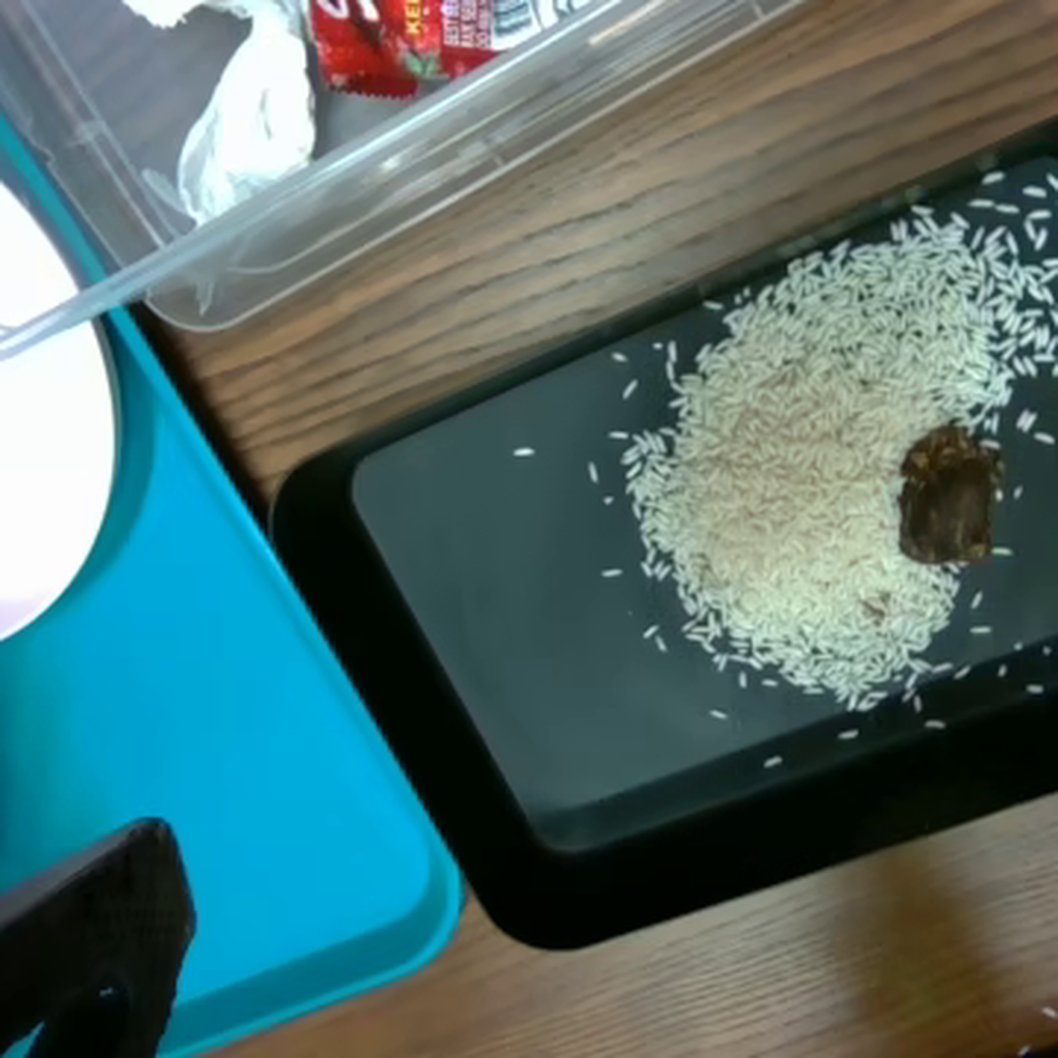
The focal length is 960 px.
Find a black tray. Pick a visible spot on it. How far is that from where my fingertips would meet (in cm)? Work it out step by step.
Where the fingertips would meet: pixel (636, 876), depth ≈ 9.5 cm
Black tray: pixel (618, 812), depth ≈ 35.2 cm
Forward = object depth − fingertip depth = 35.2 − 9.5 = 25.7 cm
Right of the fingertips ≈ -0.7 cm
Down from the fingertips ≈ 7.1 cm
Total distance = √(forward² + right² + down²) = √(25.7² + (-0.7)² + 7.1²) = 26.7 cm
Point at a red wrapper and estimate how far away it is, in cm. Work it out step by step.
Position in the image: (395, 45)
Opposite edges: (318, 48), (492, 48)
Size in pixels = 492 − 318 = 174 px
Real size ≈ 4.4 cm
Distance = focal length × real size ÷ size in pixels = 960 × 4.4 ÷ 174 = 24.3 cm
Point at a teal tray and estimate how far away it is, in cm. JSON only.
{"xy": [166, 706], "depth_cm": 34.7}
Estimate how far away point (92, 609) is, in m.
0.337
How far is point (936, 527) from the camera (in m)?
0.287
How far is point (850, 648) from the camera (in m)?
0.324
